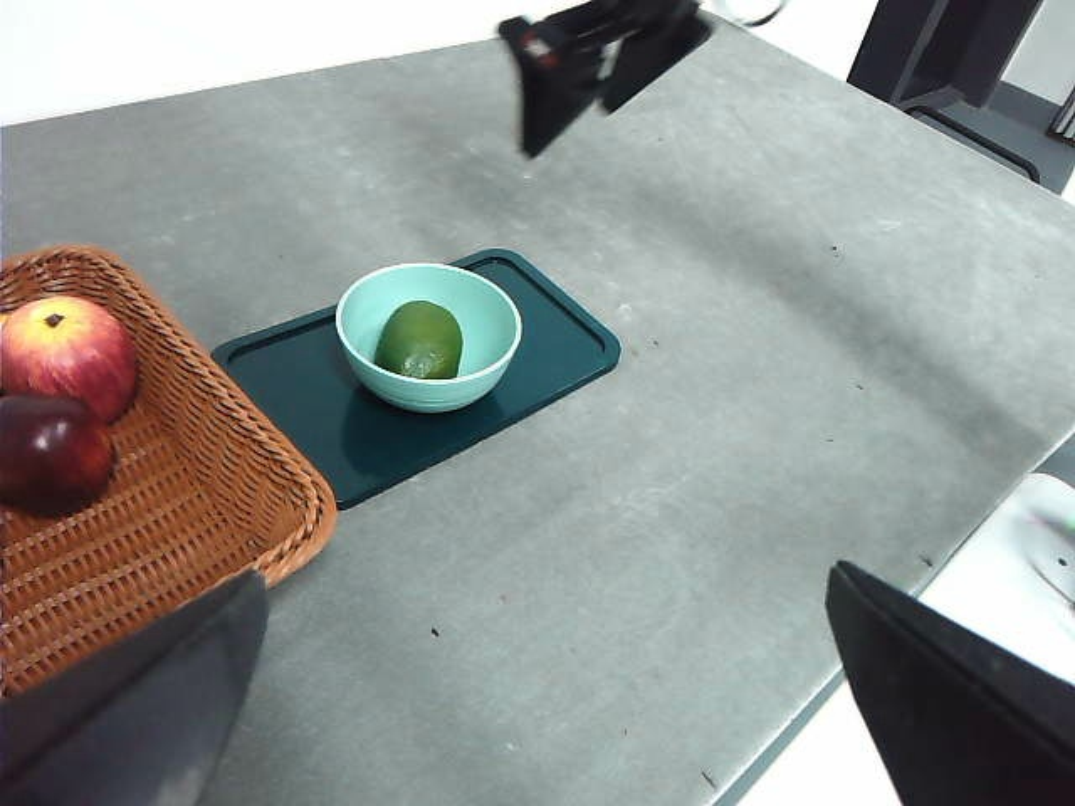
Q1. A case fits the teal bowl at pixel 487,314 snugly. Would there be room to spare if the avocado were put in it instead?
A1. Yes

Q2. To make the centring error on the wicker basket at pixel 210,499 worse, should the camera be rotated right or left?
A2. Right

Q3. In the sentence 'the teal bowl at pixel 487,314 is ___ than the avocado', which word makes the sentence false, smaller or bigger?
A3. Smaller

